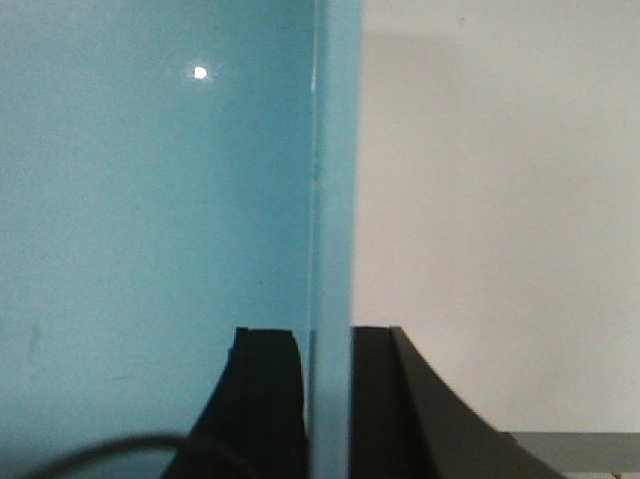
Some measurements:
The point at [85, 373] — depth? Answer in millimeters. 204mm
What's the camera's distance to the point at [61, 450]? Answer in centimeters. 20.8cm
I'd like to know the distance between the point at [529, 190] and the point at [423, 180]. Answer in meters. 0.055m
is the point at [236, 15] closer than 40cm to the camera yes
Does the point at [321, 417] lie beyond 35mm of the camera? yes
